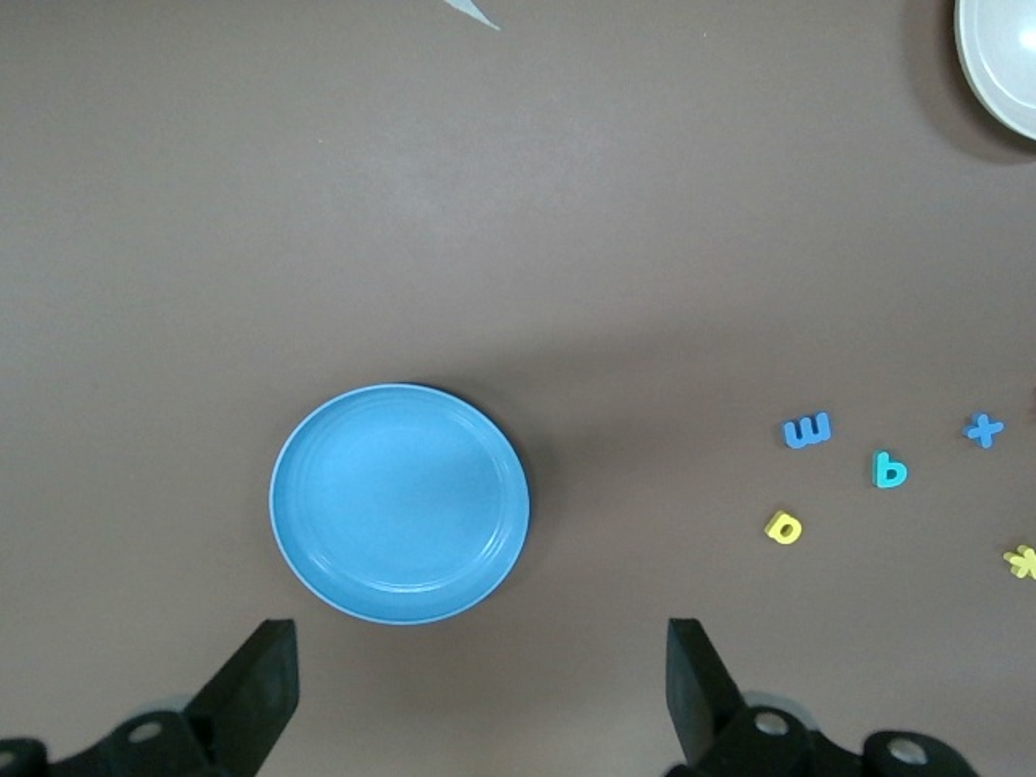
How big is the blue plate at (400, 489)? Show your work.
True span ≈ 19.7 cm
Opposite edges: (271, 504), (528, 504)
Span in pixels = 528 - 271 = 257 px
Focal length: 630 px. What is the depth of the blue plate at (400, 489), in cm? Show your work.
Distance = focal length · true span / span in pixels = 630 · 19.7 / 257 = 48.3 cm
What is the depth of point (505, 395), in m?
0.491
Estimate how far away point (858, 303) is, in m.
0.488
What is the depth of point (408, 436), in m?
0.489
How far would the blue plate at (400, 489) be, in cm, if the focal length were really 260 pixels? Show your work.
Distance = focal length · true span / span in pixels = 260 · 19.7 / 257 = 19.9 cm
